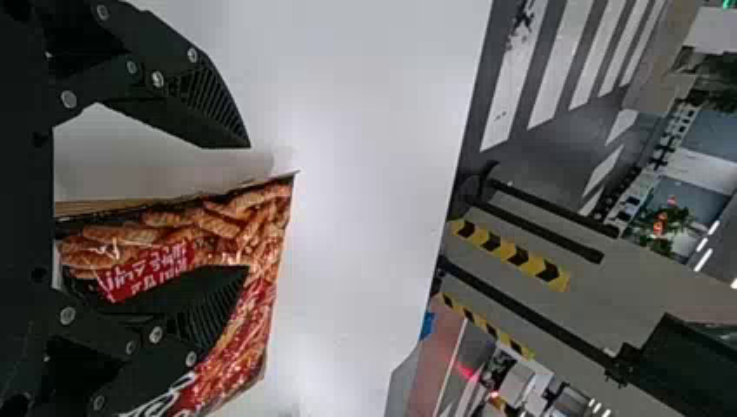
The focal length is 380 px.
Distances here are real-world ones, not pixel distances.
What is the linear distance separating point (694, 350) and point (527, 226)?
3.424 feet

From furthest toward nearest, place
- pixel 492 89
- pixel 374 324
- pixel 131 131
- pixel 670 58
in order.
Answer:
pixel 670 58 → pixel 492 89 → pixel 374 324 → pixel 131 131

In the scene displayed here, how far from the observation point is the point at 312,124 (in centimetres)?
32.1

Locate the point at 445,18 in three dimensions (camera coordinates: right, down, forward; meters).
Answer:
(0.080, -0.196, 0.389)

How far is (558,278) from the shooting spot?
7.103 feet

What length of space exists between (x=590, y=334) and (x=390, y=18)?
2.413 meters

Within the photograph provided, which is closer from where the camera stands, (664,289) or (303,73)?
(303,73)

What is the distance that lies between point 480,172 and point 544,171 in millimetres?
1579

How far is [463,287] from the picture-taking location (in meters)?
2.716

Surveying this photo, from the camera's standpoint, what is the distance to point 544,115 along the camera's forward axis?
3084 mm

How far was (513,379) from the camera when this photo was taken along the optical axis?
6171mm

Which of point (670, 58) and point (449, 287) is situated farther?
point (670, 58)

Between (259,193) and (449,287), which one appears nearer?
(259,193)

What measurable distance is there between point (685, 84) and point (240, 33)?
843.4 centimetres

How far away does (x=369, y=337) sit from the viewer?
0.588m

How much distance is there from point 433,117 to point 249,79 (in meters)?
0.250

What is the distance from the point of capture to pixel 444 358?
4.141 m

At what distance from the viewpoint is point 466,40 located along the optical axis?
0.434 meters

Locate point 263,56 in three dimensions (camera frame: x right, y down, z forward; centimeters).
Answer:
(-7.4, -10.6, 26.3)

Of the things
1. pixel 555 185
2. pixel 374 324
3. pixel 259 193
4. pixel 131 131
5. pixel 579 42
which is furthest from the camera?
pixel 555 185

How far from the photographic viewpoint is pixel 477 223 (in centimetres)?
259.5

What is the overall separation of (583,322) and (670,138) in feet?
42.640

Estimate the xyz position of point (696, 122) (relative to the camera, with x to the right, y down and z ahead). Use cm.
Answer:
(995.3, -256.8, 1135.6)
